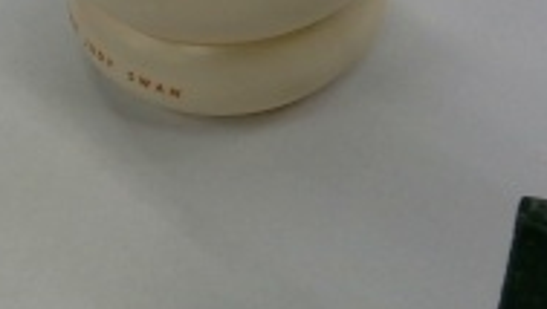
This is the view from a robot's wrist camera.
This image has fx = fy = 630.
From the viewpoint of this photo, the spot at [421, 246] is 18 cm away.
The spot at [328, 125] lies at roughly 20 cm from the camera.
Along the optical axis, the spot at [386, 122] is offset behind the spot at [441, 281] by 3 cm.
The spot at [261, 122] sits 20 cm from the camera.
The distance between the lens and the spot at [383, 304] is 17 cm.
